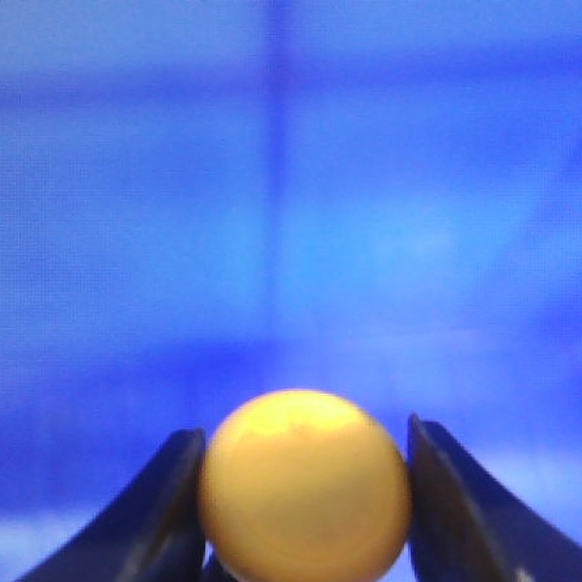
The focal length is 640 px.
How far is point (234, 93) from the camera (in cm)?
10.3
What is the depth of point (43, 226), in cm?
12.9
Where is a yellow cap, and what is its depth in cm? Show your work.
Pixel: (305, 497)
Edge pixels: (199, 498), (410, 498)
Apparent span = 410 - 199 = 211 px
Physical span: about 3.4 cm
Depth = focal length * physical span / apparent span = 640 * 3.4 / 211 = 10.3 cm
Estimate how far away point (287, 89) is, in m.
0.104
